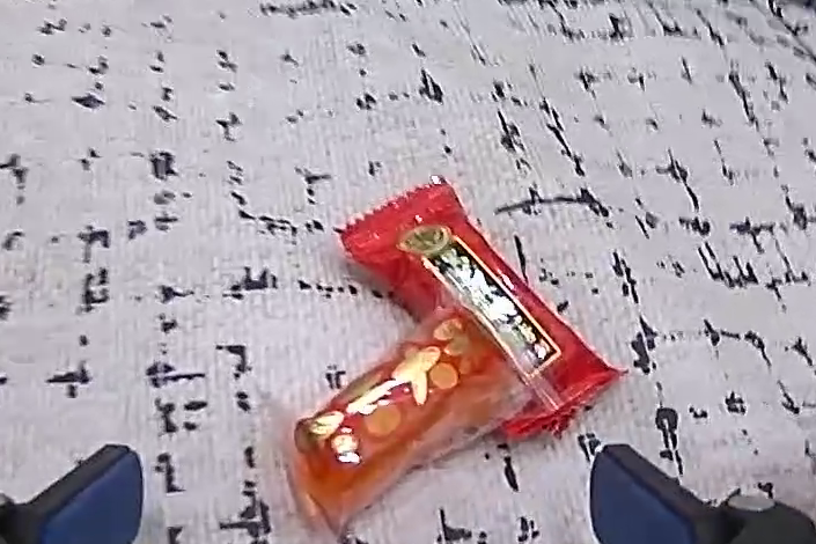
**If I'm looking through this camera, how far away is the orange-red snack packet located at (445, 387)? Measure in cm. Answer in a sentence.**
The orange-red snack packet located at (445, 387) sits about 17.7cm away.

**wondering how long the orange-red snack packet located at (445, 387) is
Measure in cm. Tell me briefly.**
About 5.4cm, I think.

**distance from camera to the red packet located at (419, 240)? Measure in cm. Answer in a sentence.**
It's roughly 21.4cm from the lens.

